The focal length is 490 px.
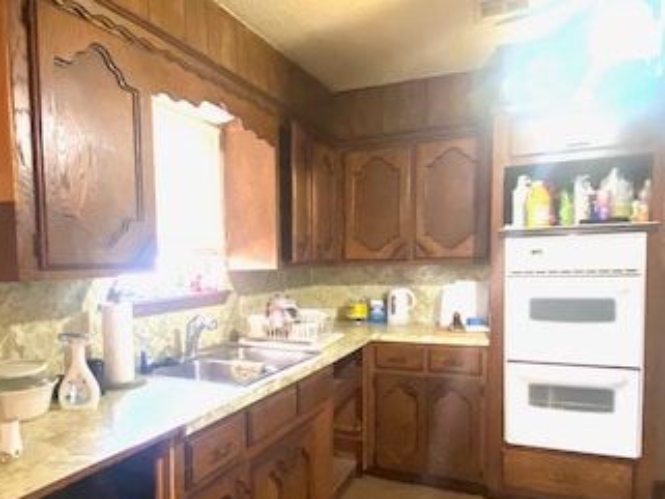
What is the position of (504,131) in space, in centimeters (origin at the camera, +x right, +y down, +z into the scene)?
(84, -59, 284)

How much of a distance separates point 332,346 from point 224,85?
1356 mm

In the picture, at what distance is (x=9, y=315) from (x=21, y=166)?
20.9 inches

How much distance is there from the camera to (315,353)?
2362 millimetres

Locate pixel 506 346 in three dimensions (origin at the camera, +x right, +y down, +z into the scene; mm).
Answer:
(869, 536, 2755)

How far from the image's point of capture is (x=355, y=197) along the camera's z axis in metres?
3.37

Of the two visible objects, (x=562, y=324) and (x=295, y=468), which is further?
(x=562, y=324)

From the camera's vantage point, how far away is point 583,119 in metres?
2.72

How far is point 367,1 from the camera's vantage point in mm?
2284

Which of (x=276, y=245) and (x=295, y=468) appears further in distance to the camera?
(x=276, y=245)

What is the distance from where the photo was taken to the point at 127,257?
1.53 metres

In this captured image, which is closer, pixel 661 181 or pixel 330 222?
pixel 661 181

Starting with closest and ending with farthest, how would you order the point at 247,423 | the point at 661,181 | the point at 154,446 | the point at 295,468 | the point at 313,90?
the point at 154,446
the point at 247,423
the point at 295,468
the point at 661,181
the point at 313,90

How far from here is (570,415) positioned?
2.66 meters

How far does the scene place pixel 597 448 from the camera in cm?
261

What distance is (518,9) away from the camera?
2354 millimetres

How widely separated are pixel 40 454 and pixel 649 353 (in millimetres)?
2646

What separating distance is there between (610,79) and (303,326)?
5.91 ft

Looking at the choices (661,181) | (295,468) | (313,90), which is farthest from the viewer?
(313,90)

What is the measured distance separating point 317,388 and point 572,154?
5.66ft

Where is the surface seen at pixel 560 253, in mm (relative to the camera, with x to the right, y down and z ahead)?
(1076, 48, 2689)

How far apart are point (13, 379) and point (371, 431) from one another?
2.20 meters

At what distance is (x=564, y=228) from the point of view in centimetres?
269
